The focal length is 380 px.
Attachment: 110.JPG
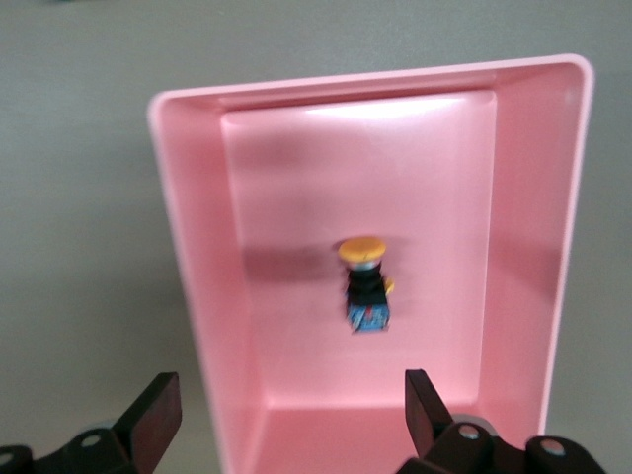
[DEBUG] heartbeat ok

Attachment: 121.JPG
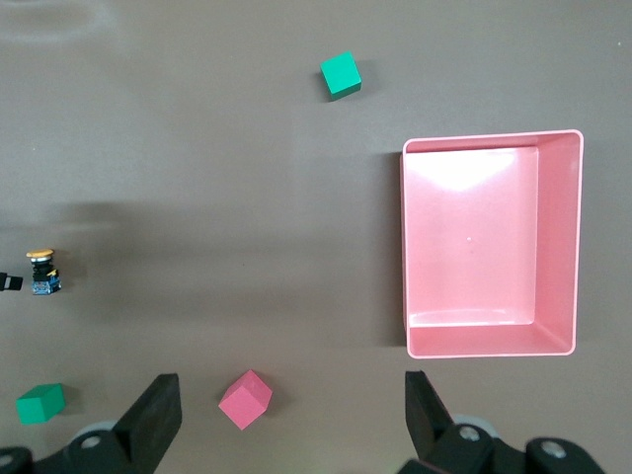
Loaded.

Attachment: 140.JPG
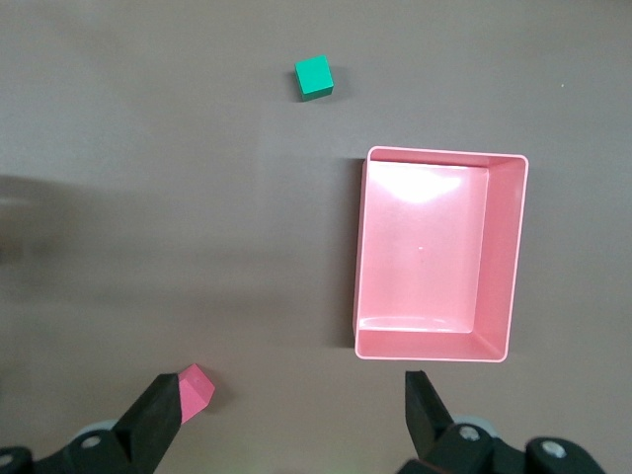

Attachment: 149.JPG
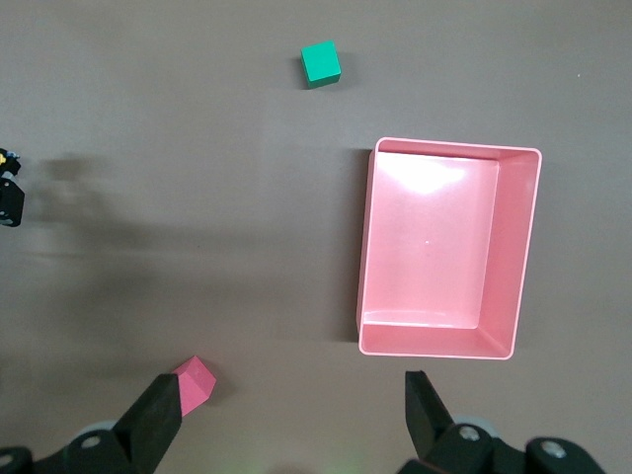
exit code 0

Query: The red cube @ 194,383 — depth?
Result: 602 mm
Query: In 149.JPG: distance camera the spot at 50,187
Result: 621 mm
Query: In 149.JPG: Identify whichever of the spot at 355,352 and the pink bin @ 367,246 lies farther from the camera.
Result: the spot at 355,352
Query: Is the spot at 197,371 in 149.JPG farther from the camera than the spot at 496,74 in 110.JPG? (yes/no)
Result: yes
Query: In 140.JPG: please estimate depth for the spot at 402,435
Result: 713 mm
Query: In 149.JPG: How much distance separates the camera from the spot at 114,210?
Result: 630 mm
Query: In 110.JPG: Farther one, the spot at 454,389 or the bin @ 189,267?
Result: the spot at 454,389
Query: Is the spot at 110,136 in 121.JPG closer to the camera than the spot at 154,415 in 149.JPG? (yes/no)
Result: no
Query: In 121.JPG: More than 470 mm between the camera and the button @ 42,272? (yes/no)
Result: yes
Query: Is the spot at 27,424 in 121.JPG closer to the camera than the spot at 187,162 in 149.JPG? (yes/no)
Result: no
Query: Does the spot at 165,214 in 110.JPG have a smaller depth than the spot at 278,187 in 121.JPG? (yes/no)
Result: yes
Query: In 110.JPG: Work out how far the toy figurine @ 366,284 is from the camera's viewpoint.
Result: 328 mm
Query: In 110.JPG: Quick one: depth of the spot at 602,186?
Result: 313 mm
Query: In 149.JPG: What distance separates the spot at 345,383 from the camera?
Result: 691 mm
